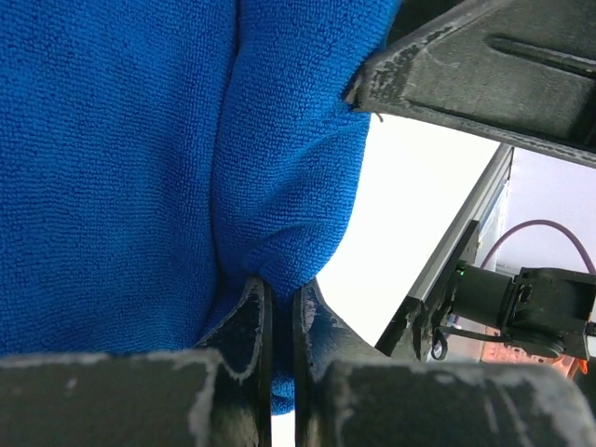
(1) Quick one: the surface at [422, 255] or the surface at [511, 269], which is farther out from the camera?
Solution: The surface at [511, 269].
(2) Distance of the surface at [511, 269] relative to the surface at [283, 74]?
Solution: 0.817 m.
(3) how far away is the surface at [485, 50] from the camera in this shot
Solution: 0.106 m.
(4) How far off is the surface at [231, 265] from whoever took this picture?
Solution: 0.135 m.
(5) In terms of distance from the camera, does the surface at [216, 140] exceed the surface at [445, 28]? (yes/no)
Solution: Yes.
(6) What is the distance between the camera and the surface at [283, 74]?
Solution: 0.109 m.
(7) What is the true 3D distance from the surface at [445, 28] to the surface at [485, 50]?
Solution: 0.013 m.
